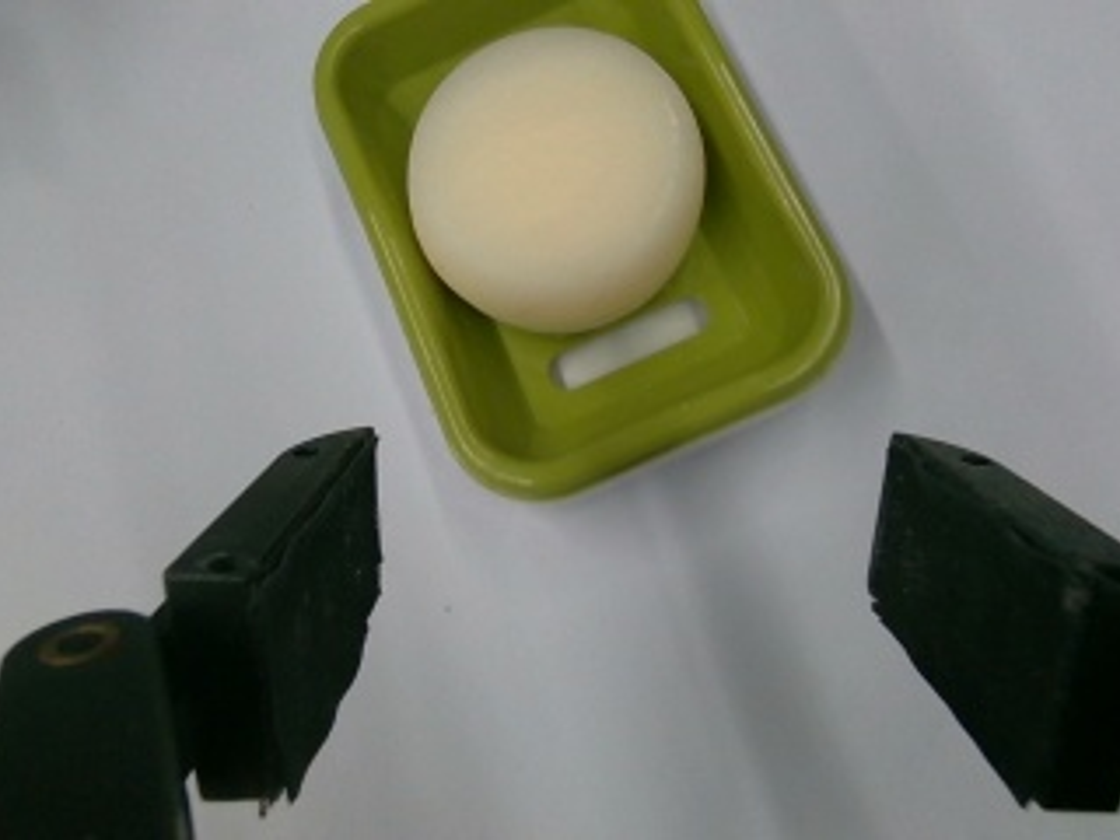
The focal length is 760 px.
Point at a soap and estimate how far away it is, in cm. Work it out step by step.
Pixel: (558, 180)
Opposite edges: (407, 180), (705, 180)
Size in the image = 705 - 407 = 298 px
True size: about 6.5 cm
Distance from the camera = focal length * true size / size in the image = 760 * 6.5 / 298 = 16.6 cm
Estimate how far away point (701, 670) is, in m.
0.18
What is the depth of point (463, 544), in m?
0.20
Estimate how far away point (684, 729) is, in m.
0.18
